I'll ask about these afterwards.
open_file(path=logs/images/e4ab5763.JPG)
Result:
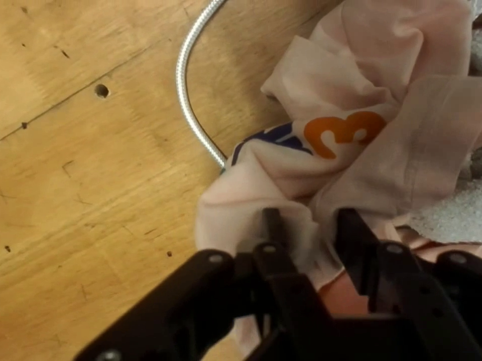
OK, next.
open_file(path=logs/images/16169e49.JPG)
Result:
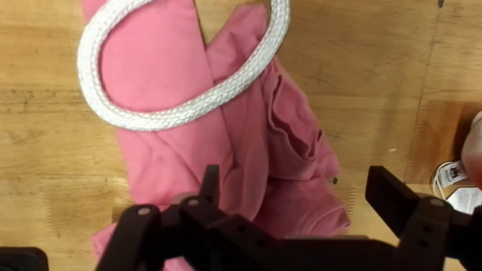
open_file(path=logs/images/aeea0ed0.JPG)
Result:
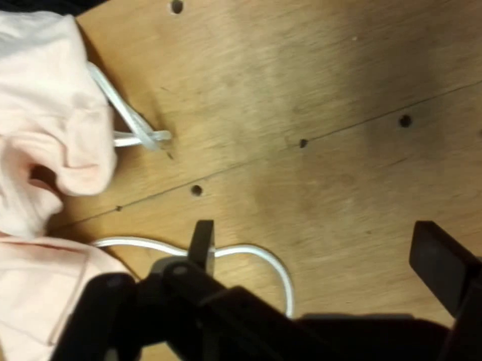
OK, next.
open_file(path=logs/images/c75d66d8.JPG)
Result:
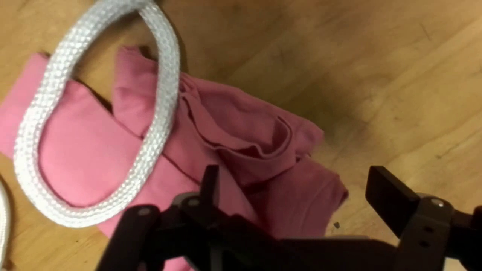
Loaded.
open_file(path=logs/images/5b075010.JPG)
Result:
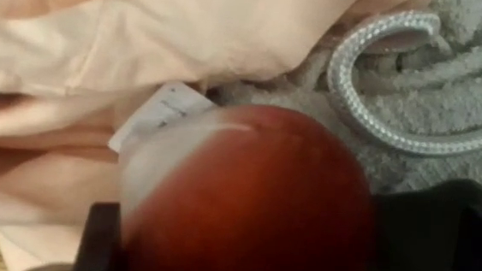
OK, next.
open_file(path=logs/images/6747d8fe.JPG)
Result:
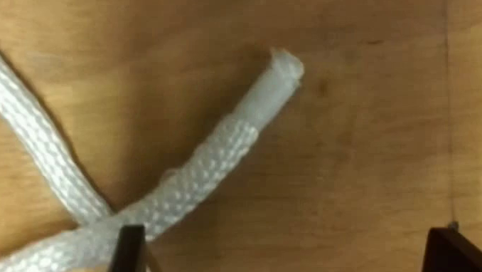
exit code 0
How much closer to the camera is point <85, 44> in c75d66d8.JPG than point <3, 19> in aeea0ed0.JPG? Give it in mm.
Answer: 118 mm
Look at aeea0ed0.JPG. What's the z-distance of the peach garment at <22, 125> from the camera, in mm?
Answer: around 268 mm
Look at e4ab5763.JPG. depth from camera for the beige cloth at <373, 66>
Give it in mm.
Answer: around 195 mm
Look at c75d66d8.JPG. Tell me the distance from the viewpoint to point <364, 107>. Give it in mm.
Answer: around 209 mm
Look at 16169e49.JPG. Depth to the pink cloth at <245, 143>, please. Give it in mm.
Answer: around 215 mm
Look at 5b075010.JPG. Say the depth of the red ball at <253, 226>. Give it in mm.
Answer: around 142 mm
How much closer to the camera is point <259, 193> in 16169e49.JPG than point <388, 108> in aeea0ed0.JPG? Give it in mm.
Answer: 36 mm
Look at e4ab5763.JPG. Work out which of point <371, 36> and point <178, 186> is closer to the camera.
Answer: point <371, 36>
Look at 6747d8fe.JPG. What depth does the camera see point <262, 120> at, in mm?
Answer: around 199 mm
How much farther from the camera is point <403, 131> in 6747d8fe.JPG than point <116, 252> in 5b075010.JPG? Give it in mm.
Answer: 78 mm
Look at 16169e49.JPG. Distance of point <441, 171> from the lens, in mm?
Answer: around 250 mm
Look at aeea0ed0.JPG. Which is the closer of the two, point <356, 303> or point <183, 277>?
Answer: point <183, 277>
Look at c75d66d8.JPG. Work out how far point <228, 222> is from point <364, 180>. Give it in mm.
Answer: around 164 mm
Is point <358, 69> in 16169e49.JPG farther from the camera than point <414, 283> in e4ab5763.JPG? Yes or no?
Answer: yes
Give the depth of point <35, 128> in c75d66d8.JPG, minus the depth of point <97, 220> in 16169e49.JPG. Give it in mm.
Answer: -56 mm
